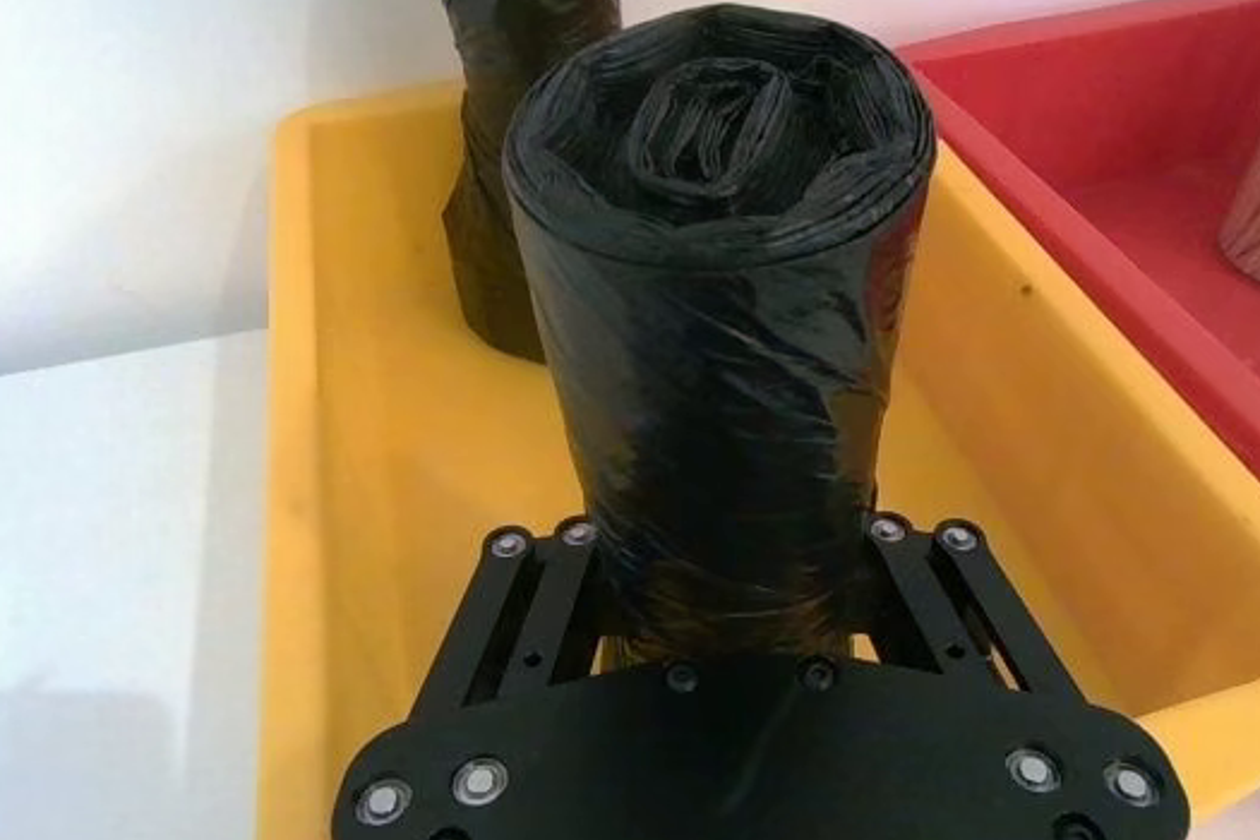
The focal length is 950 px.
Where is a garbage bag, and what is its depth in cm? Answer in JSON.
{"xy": [723, 274], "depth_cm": 8.7}
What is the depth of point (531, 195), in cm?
9.5
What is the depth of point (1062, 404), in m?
0.220
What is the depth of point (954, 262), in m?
0.257
